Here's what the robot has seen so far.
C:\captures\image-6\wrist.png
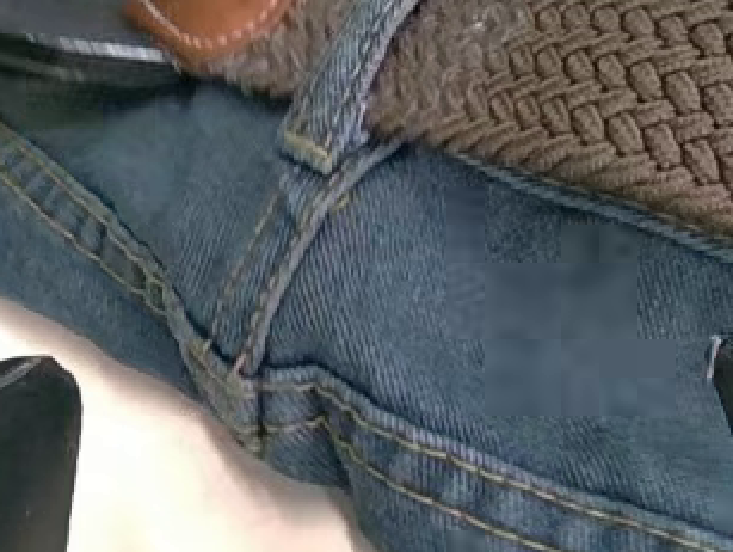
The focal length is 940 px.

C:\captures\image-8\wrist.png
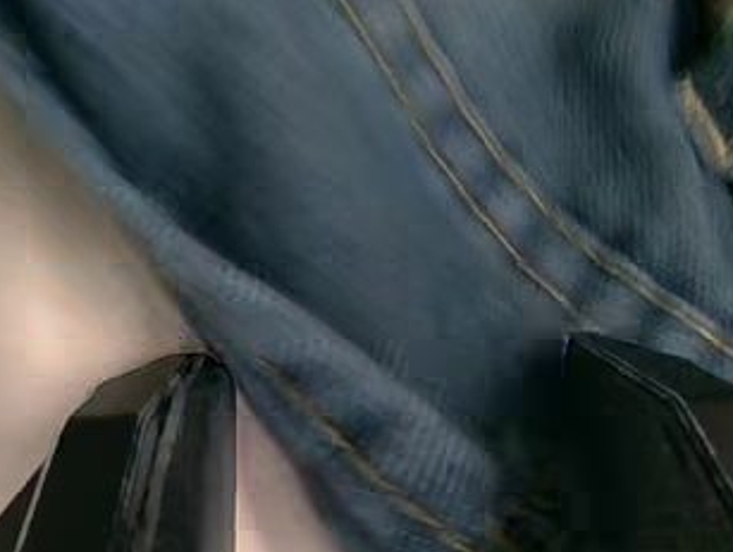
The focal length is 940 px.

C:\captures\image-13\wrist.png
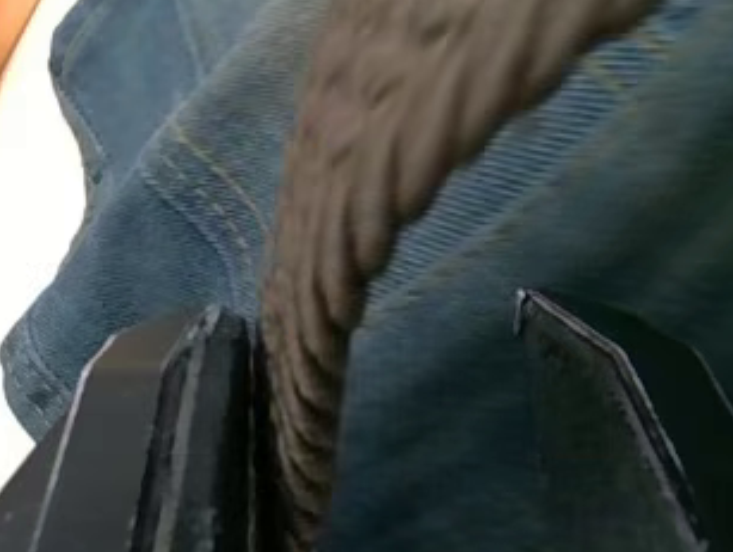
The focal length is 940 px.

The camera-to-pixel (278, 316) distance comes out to 7.7 cm.
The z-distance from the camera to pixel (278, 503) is 7.9 cm.
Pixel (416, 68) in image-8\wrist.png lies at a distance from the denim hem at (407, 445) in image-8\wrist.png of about 4.2 cm.
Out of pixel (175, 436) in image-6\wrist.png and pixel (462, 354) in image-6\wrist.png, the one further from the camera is pixel (175, 436) in image-6\wrist.png.
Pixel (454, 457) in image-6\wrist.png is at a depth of 14.7 cm.
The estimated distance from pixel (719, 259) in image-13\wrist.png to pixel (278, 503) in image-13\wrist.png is 5.0 cm.
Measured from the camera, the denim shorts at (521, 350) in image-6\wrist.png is 15.8 cm away.
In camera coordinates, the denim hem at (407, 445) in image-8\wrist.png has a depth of 8.8 cm.
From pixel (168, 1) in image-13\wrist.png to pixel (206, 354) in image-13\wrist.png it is 26.4 cm.
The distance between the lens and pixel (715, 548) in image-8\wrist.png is 6.5 cm.
